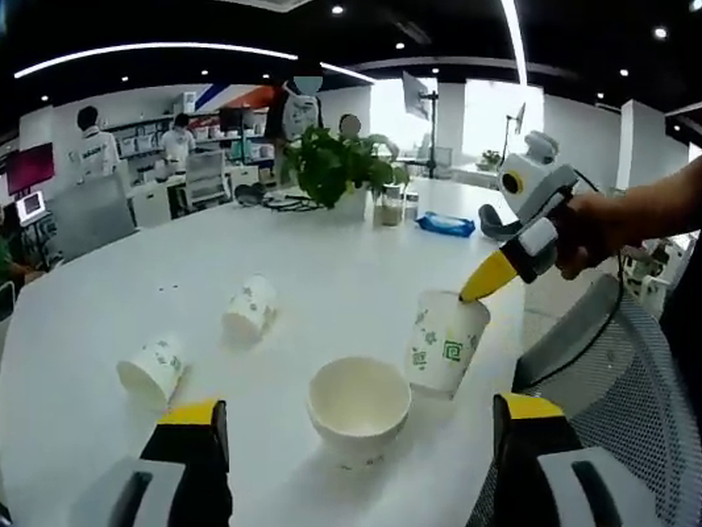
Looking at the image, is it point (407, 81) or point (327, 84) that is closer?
point (407, 81)

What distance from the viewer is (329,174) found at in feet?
2.504

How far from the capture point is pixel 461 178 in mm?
3312

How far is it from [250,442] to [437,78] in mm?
6501

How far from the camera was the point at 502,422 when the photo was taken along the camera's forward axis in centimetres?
7.9

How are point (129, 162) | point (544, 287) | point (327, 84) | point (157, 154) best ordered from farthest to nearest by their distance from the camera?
1. point (327, 84)
2. point (157, 154)
3. point (129, 162)
4. point (544, 287)

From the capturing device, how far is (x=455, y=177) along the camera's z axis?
133.23 inches

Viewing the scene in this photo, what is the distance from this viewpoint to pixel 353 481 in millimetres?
192

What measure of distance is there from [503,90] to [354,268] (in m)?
5.793

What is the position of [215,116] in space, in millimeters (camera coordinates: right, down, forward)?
(-2787, -3011, 4637)

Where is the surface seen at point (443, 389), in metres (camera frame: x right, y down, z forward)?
(0.076, 0.104, 0.205)

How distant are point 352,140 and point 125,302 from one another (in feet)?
2.448

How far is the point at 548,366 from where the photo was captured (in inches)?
10.47

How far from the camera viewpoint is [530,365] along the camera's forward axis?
30.0 centimetres

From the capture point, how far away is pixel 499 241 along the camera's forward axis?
2.450 feet

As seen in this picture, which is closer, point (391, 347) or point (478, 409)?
point (478, 409)

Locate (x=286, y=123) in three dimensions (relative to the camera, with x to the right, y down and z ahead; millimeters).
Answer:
(-407, -877, 1554)

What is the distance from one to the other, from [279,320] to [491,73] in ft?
19.595

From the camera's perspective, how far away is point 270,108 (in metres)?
1.554

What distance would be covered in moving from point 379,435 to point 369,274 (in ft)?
1.358

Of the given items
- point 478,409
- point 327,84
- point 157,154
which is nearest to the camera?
point 478,409

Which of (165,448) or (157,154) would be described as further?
(157,154)

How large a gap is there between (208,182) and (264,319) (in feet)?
9.406
